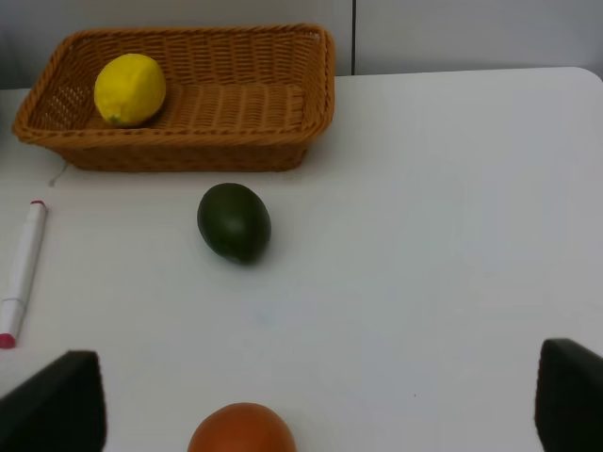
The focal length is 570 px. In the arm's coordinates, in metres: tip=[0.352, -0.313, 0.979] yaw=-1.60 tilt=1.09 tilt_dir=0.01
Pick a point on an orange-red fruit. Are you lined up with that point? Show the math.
Orange-red fruit: at (243, 429)
Spot straight below the gripper: below the image
Error right in the image ≈ -0.054 m
Error up in the image ≈ 0.071 m
Image right, in the arm's axes = (cos(yaw), sin(yaw)) = (cos(-1.60), sin(-1.60)) = (-0.029, -1.000)
Image up, in the arm's axes = (-sin(yaw), cos(yaw)) = (1.000, -0.029)
Move = error right × image right + error up × image up = -0.054 × (-0.029, -1.000) + 0.071 × (1.000, -0.029) = (0.073, 0.052) m
New position = tip + move = (0.352, -0.313) + (0.073, 0.052) = (0.425, -0.261) m
Length of the move = √(0.073² + 0.052²) = 0.090 m
Lined up (within 0.02 m)? 0.090 ≥ 0.02, so no
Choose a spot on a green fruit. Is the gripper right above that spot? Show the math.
Green fruit: at (234, 221)
Spot straight below the gripper: below the image
Error right in the image ≈ -0.073 m
Error up in the image ≈ 0.246 m
Image right, in the arm's axes = (cos(yaw), sin(yaw)) = (cos(-1.60), sin(-1.60)) = (-0.029, -1.000)
Image up, in the arm's axes = (-sin(yaw), cos(yaw)) = (1.000, -0.029)
Move = error right × image right + error up × image up = -0.073 × (-0.029, -1.000) + 0.246 × (1.000, -0.029) = (0.248, 0.066) m
New position = tip + move = (0.352, -0.313) + (0.248, 0.066) = (0.600, -0.247) m
Length of the move = √(0.248² + 0.066²) = 0.257 m
Lined up (within 0.02 m)? 0.257 ≥ 0.02, so no
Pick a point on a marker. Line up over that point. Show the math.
Marker: at (22, 267)
Spot straight below the gripper: below the image
Error right in the image ≈ -0.262 m
Error up in the image ≈ 0.238 m
Image right, in the arm's axes = (cos(yaw), sin(yaw)) = (cos(-1.60), sin(-1.60)) = (-0.029, -1.000)
Image up, in the arm's axes = (-sin(yaw), cos(yaw)) = (1.000, -0.029)
Move = error right × image right + error up × image up = -0.262 × (-0.029, -1.000) + 0.238 × (1.000, -0.029) = (0.246, 0.255) m
New position = tip + move = (0.352, -0.313) + (0.246, 0.255) = (0.598, -0.058) m
Length of the move = √(0.246² + 0.255²) = 0.354 m
Lined up to begin with (within 0.02 m)? 0.354 ≥ 0.02, so no
